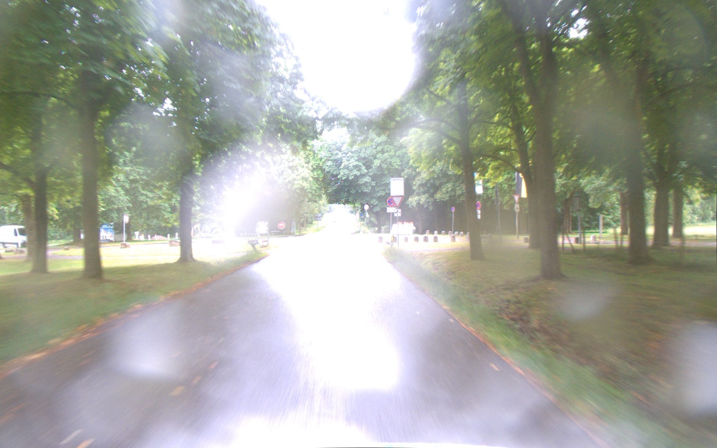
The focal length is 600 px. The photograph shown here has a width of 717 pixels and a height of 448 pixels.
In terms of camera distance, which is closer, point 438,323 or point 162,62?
point 438,323

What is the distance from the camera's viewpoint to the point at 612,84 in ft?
71.3

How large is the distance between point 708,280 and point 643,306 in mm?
5177

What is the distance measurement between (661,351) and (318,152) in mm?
68705

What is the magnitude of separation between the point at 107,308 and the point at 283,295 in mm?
3487

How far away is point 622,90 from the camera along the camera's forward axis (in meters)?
24.2

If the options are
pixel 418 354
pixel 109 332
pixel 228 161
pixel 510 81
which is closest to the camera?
pixel 418 354

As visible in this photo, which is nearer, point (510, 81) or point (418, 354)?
point (418, 354)

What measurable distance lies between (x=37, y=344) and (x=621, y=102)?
2003cm

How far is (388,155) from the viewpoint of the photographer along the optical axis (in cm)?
7312

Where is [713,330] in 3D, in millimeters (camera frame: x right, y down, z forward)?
(5062, 1532, 8755)

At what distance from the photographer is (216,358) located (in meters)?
6.81

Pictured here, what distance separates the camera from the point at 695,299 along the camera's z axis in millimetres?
11577

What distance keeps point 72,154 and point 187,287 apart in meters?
11.7

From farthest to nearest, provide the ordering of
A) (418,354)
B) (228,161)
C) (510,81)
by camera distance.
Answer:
(228,161)
(510,81)
(418,354)

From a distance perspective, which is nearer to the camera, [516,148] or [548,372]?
[548,372]

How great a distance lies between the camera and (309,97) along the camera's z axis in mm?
26831

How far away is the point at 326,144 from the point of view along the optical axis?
250 ft

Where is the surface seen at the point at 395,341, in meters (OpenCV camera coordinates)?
(0.41, 1.52, 7.96)

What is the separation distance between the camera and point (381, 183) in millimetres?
73399

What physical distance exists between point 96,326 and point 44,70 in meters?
8.51

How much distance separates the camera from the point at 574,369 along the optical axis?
243 inches

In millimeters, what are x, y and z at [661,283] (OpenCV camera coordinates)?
(7263, 1463, 14734)
